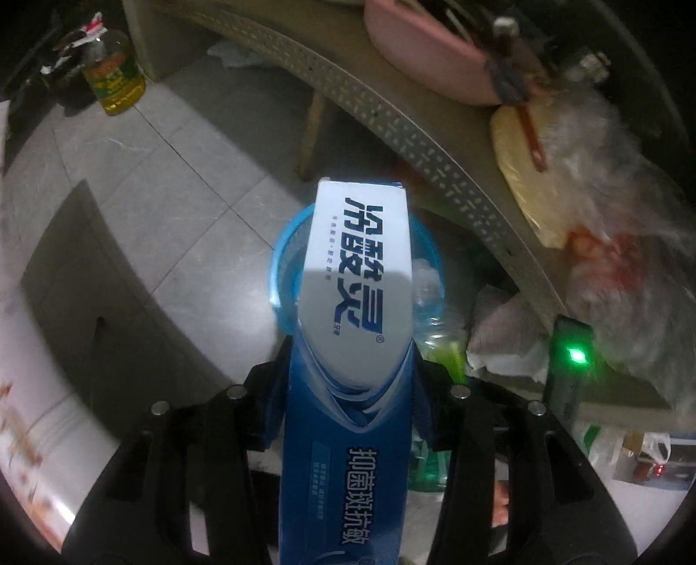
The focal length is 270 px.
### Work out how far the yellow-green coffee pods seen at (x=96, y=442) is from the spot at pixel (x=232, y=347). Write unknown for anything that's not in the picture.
unknown

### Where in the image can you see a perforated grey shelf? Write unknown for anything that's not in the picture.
(x=417, y=135)

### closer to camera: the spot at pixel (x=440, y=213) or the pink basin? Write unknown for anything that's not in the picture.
the pink basin

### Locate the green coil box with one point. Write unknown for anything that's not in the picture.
unknown

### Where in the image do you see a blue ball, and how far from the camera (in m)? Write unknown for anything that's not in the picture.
unknown

